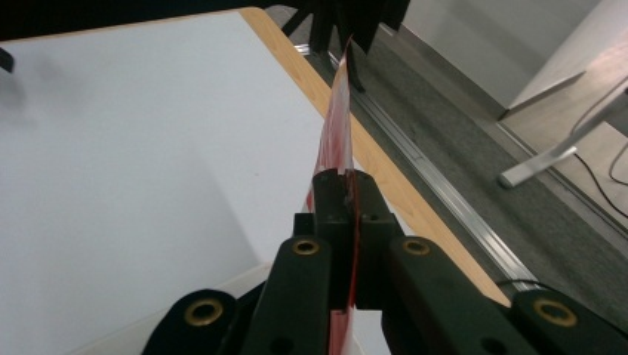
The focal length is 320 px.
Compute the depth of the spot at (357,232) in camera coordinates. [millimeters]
79mm.

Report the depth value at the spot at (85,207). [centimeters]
Roughly 34.2cm.

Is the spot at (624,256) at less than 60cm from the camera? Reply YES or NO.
NO.

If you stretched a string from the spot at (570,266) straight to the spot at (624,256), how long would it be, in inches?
10.2in

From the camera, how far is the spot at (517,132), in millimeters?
The spot at (517,132) sits about 1541mm away.

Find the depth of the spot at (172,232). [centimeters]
The camera is 34.2cm from the spot at (172,232).

